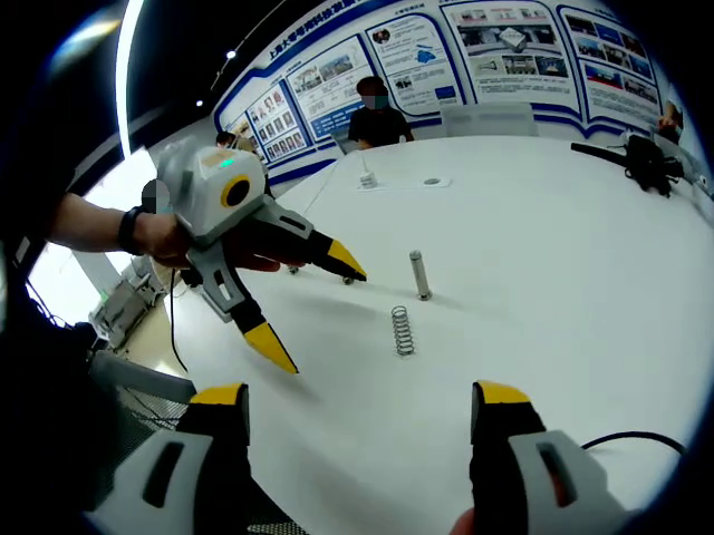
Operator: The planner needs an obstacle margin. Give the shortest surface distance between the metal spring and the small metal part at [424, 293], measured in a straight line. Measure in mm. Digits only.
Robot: 20
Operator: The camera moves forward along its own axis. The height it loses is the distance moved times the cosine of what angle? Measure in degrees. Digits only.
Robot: 56
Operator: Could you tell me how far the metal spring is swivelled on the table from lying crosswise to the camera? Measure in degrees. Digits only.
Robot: 88
